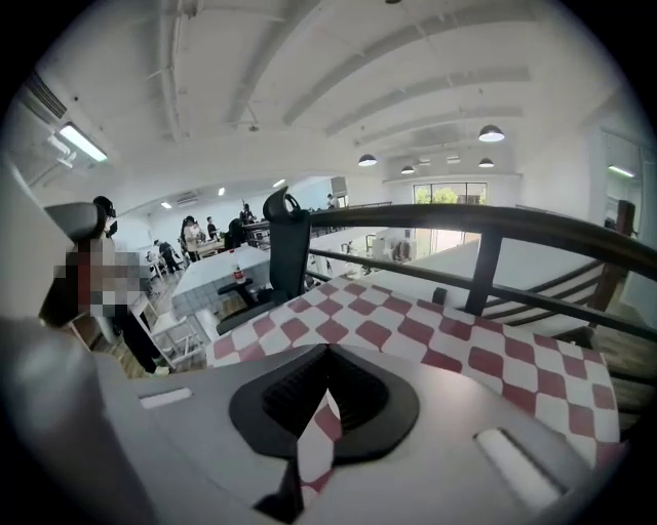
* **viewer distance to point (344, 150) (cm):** 458
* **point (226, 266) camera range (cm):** 114
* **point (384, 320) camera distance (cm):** 40
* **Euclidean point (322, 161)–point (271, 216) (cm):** 459
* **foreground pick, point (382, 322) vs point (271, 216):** point (382, 322)
